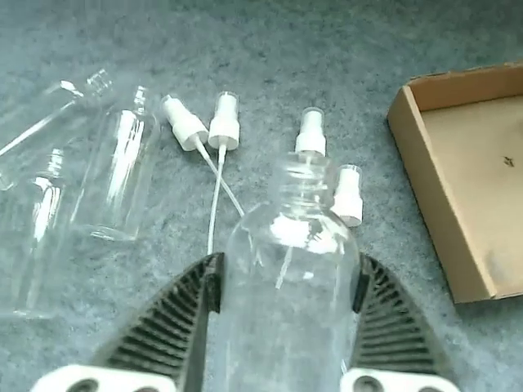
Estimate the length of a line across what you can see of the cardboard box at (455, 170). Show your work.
Physical size ≈ 16.2 cm
Opposite edges: (455, 72), (455, 303)
Apparent size = 303 - 72 = 231 px
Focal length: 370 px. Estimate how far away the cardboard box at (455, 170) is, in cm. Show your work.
Depth = focal length * physical size / apparent size = 370 * 16.2 / 231 = 25.9 cm
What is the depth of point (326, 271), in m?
0.106
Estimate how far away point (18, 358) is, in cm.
23.0
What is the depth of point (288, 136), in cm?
28.9
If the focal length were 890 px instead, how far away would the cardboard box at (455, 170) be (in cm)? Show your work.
Depth = focal length * physical size / apparent size = 890 * 16.2 / 231 = 62.4 cm
